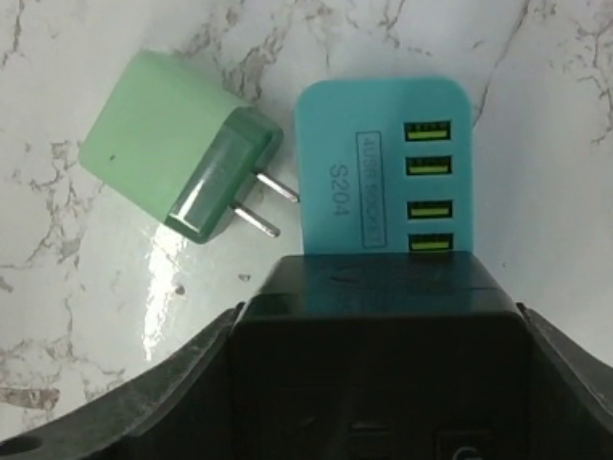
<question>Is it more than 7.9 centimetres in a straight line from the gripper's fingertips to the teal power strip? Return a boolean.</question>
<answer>False</answer>
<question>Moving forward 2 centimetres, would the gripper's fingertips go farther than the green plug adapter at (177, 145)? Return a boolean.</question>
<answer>False</answer>
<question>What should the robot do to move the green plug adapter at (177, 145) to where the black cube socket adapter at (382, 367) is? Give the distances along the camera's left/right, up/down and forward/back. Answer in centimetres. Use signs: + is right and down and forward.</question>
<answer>[5.8, 5.0, -5.6]</answer>
